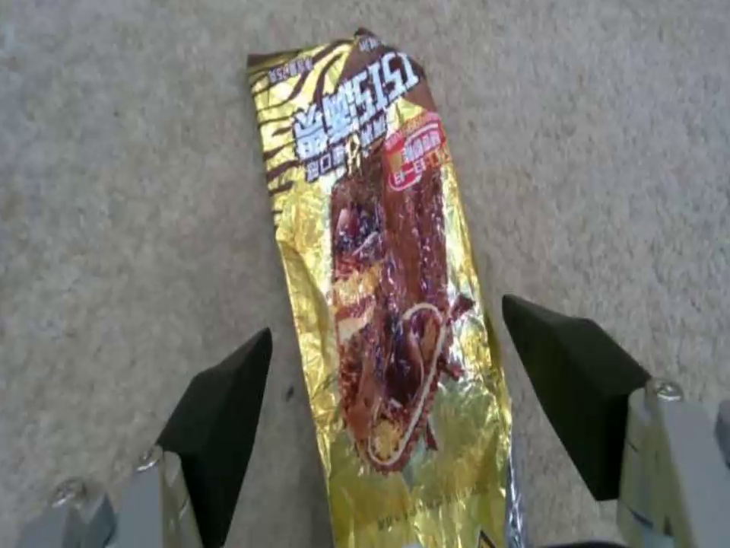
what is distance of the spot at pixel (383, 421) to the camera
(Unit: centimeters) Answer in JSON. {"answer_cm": 12.2}
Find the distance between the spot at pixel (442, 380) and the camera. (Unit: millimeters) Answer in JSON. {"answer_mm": 124}
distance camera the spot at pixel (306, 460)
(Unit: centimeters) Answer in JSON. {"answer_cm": 13.0}
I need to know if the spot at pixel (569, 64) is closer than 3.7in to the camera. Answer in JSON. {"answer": false}
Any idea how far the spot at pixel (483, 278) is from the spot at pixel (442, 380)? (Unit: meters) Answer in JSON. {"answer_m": 0.046}
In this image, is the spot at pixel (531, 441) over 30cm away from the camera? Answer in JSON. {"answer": false}
